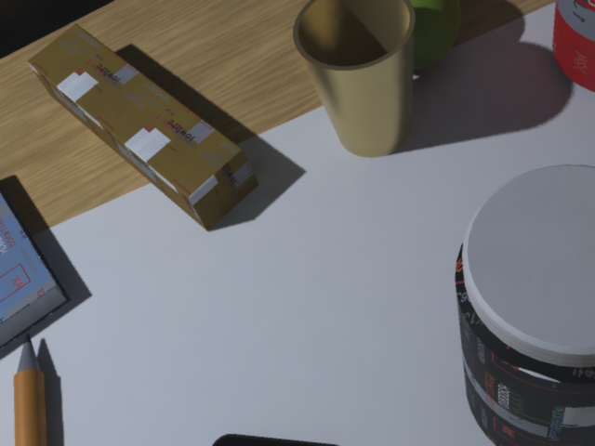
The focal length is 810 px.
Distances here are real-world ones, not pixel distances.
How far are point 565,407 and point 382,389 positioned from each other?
131 mm

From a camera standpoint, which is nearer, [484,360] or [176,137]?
[484,360]

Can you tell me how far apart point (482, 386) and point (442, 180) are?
0.563ft

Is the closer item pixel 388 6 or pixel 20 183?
pixel 388 6

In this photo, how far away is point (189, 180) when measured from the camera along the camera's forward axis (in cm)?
47.9

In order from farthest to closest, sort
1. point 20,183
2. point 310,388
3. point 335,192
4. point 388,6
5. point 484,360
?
point 20,183, point 335,192, point 388,6, point 310,388, point 484,360

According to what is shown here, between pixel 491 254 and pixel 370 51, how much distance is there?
231 millimetres

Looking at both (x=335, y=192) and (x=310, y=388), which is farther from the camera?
(x=335, y=192)

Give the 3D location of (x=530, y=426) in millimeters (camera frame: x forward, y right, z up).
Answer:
(338, 97, -85)

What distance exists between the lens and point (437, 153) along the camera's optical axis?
49.9cm

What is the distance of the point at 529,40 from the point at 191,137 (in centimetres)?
22.9

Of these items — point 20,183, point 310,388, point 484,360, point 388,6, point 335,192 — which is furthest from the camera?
point 20,183

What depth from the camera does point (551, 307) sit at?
284 millimetres

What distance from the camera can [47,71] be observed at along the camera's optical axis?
21.88 inches

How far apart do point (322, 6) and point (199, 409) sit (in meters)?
0.237

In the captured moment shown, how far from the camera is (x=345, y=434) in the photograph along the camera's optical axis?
41.7 cm

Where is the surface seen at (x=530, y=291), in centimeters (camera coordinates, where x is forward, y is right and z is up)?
(28.8, 8.3, -2.4)

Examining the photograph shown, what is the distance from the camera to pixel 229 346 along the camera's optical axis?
1.503 ft

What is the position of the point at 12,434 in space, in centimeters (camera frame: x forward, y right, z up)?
(45.7, -16.0, -11.9)

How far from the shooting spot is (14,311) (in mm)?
476

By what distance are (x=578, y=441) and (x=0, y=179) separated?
412mm

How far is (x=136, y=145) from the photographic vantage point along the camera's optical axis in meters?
0.502

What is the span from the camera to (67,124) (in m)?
0.579
